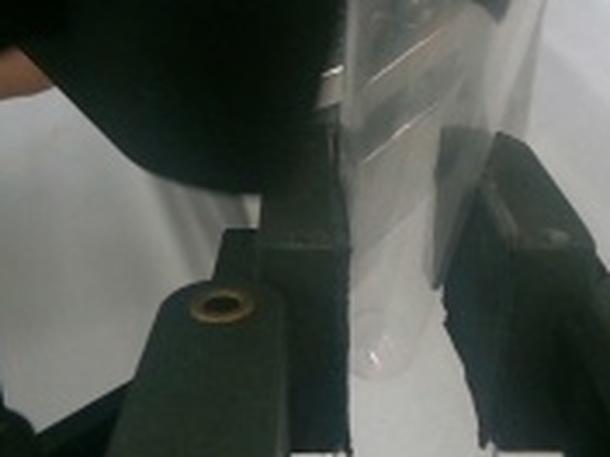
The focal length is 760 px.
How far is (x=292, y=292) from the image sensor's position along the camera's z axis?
0.078 metres

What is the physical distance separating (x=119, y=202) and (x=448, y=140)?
0.227 meters

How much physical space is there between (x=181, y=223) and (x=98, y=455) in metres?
0.206

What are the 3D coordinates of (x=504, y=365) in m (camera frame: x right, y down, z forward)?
(0.021, 0.015, 0.080)

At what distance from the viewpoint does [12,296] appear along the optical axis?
26.4cm

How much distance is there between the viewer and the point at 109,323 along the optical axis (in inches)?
9.90

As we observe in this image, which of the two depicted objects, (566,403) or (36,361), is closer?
(566,403)

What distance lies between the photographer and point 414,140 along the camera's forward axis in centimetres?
7.2

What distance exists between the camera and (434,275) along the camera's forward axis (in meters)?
0.092

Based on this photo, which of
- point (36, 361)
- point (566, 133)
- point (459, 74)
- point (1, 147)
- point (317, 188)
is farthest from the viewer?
point (1, 147)

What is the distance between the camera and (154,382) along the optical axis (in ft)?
0.209

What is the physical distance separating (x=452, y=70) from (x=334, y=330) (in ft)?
0.098

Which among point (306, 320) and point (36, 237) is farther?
point (36, 237)

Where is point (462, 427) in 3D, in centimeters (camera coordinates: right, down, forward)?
(4.5, 5.6, 21.3)

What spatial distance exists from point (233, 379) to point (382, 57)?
0.101ft

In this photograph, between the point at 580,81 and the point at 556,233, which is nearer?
the point at 556,233

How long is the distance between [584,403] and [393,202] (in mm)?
28

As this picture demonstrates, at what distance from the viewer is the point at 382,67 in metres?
0.067

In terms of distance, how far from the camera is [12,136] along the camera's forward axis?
0.314 m

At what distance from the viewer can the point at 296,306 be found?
78mm

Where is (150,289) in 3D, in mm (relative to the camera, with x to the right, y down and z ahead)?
(-52, 20, 258)

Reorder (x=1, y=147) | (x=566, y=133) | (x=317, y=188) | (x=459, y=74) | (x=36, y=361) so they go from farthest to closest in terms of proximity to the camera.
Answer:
(x=1, y=147) → (x=566, y=133) → (x=36, y=361) → (x=317, y=188) → (x=459, y=74)
